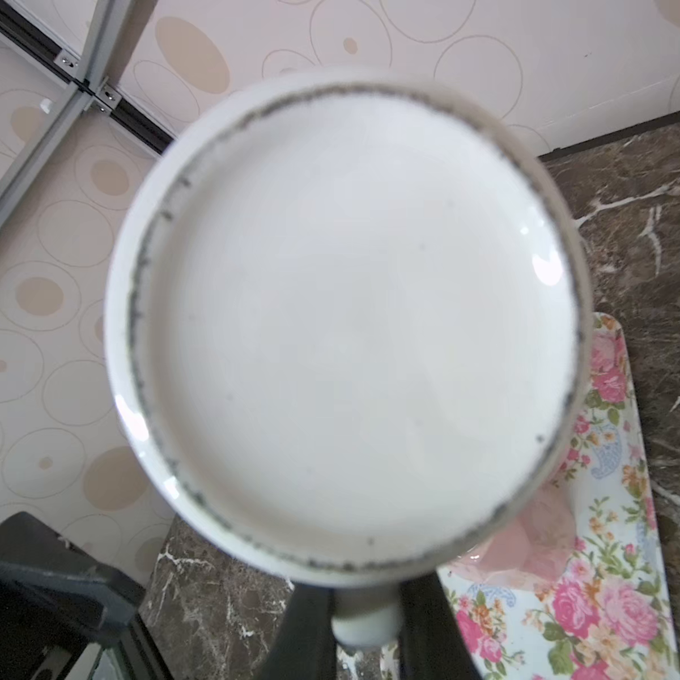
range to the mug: 6 centimetres.
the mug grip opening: 7 centimetres.
